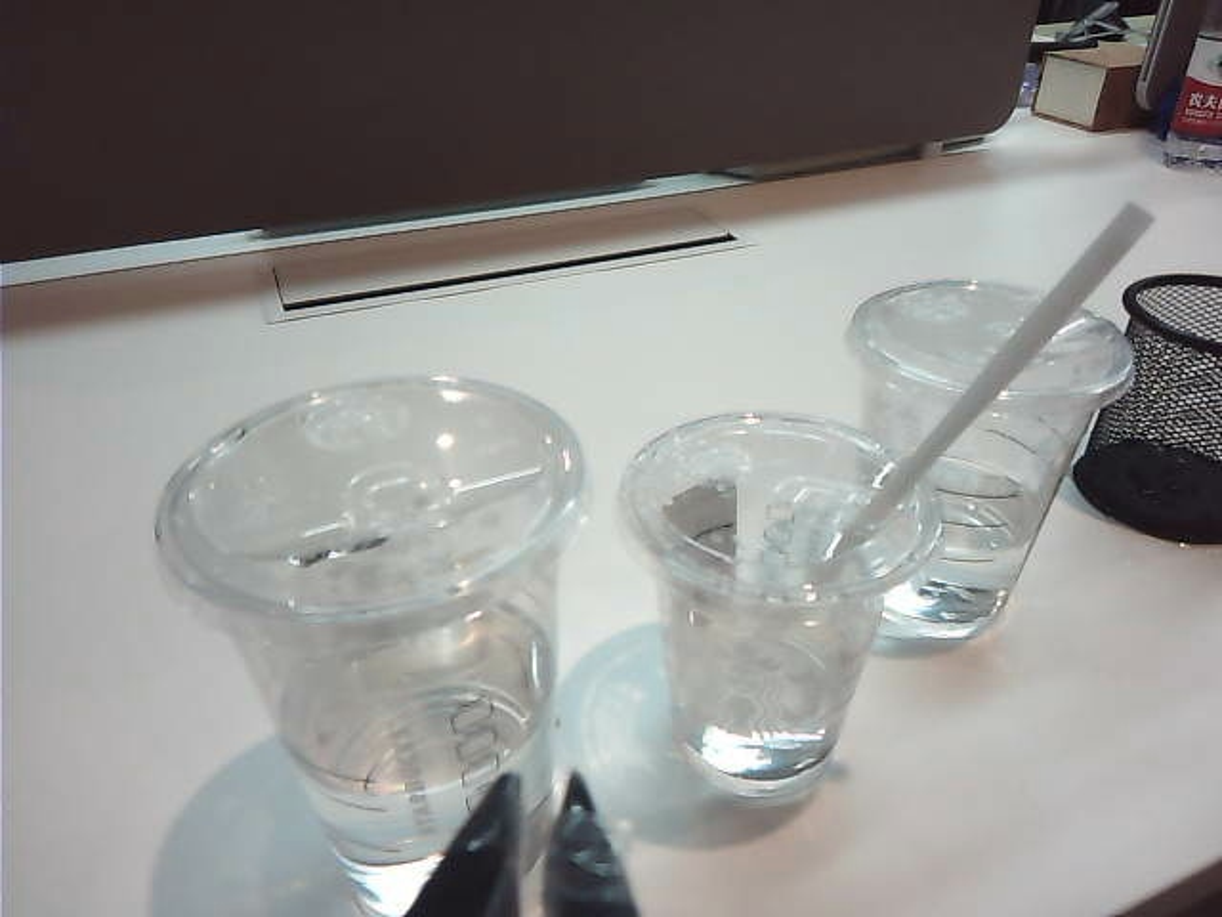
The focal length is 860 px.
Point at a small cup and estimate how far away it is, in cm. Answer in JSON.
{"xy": [736, 501], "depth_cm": 26.1}
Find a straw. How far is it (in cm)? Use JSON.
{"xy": [1007, 363], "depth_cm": 21.4}
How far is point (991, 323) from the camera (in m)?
0.320
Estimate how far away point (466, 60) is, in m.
0.705
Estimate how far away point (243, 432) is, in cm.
21.3
